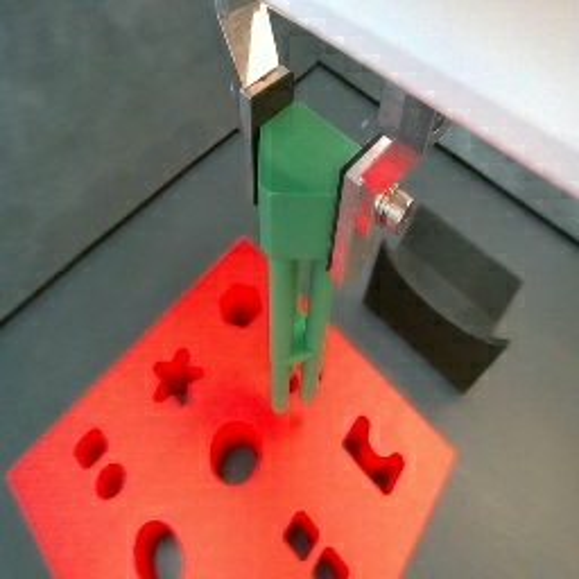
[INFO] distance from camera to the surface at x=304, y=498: 24.3 centimetres
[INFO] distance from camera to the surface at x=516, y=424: 32.5 centimetres
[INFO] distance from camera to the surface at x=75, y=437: 25.4 centimetres
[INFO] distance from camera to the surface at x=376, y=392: 27.9 centimetres
